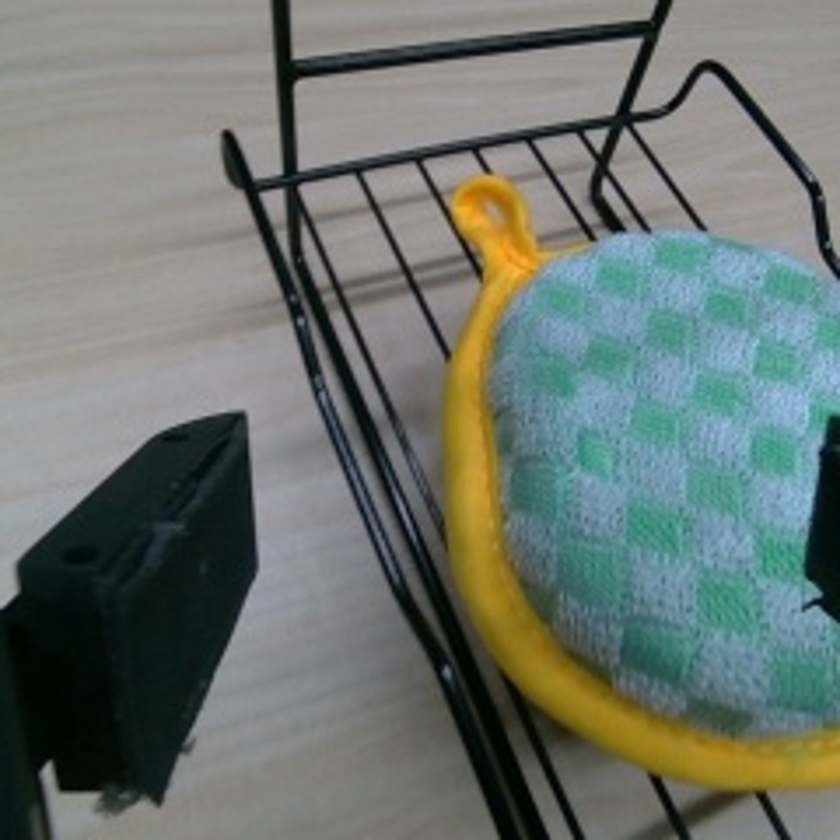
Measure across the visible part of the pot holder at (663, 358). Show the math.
Physical size: about 11.1 cm
Edges: (630, 757), (746, 245)
Apparent size = sqrt((746 - 630)^2 + (757 - 245)^2) = 525 px
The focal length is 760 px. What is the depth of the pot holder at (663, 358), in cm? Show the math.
Depth = focal length * physical size / apparent size = 760 * 11.1 / 525 = 16.1 cm
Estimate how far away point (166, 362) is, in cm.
21.0
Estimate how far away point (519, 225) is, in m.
0.186
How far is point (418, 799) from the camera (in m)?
0.165
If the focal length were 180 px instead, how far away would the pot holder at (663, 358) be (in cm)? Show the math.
Depth = focal length * physical size / apparent size = 180 * 11.1 / 525 = 3.8 cm
